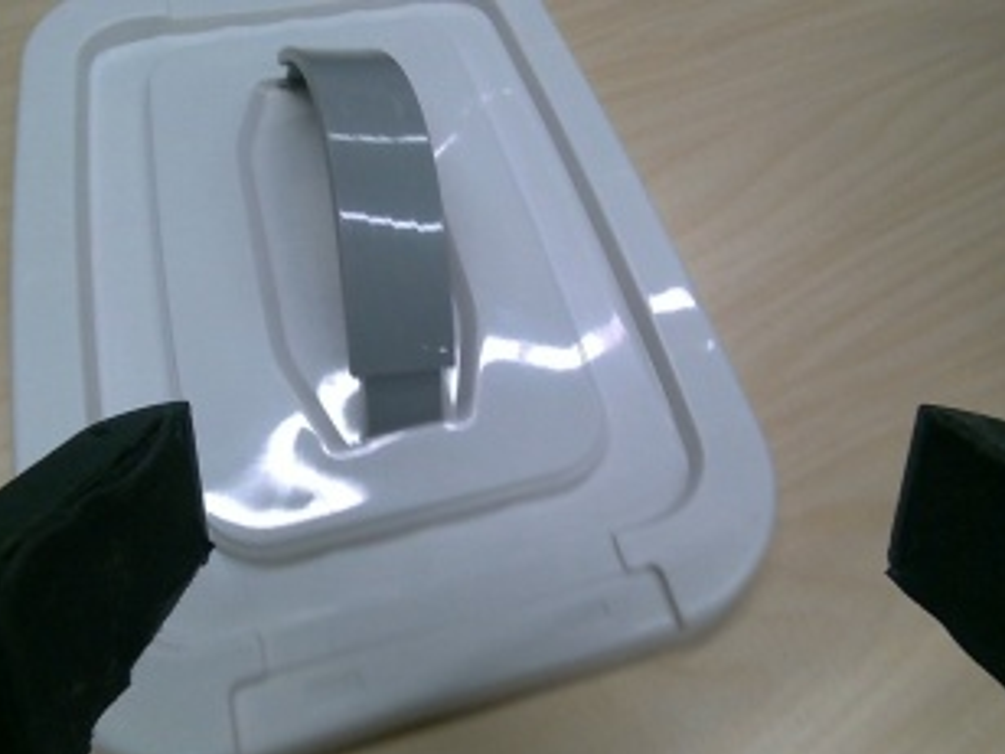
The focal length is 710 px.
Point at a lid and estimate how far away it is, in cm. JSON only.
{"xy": [464, 546], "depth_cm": 16.0}
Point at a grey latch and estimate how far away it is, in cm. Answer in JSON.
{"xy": [393, 249], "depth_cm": 15.7}
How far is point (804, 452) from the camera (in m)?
0.184
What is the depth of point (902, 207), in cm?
22.6
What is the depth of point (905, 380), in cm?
19.6
